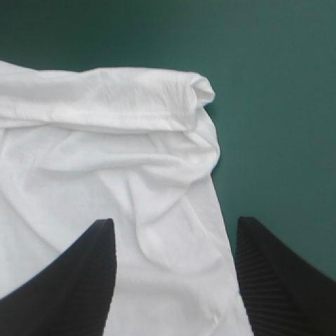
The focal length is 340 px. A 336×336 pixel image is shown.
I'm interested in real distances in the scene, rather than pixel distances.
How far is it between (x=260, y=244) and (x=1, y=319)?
0.07 meters

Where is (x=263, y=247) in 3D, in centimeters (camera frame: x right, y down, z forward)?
(2.6, 2.1, 9.5)

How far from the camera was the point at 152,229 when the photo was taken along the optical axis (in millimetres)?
353

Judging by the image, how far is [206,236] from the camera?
0.34 meters

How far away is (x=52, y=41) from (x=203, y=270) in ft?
1.02

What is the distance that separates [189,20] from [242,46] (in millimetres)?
68

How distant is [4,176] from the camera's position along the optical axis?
39.1cm

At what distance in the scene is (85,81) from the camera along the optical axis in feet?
1.26

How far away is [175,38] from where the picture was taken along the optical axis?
1.255 feet

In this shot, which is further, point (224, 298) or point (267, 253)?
point (224, 298)

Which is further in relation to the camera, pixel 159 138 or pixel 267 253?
pixel 159 138

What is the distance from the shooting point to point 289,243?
333 mm

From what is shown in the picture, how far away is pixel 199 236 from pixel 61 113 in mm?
203

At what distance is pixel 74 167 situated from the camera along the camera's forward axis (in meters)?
0.38

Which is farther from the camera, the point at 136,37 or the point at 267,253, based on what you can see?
the point at 136,37

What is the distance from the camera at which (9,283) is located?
36.8 cm

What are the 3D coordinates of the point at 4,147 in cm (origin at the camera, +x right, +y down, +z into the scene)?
(-18.6, -2.4, 39.7)

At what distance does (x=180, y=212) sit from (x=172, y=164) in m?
0.05

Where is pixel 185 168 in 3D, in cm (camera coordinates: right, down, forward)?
(1.9, 0.0, 35.9)

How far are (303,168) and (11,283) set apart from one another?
0.32 metres

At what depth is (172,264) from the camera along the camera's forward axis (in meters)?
0.35
